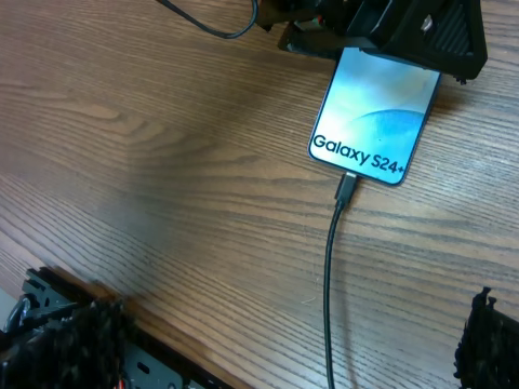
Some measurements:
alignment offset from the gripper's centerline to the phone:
6 centimetres to the right and 3 centimetres up
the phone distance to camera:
26 centimetres
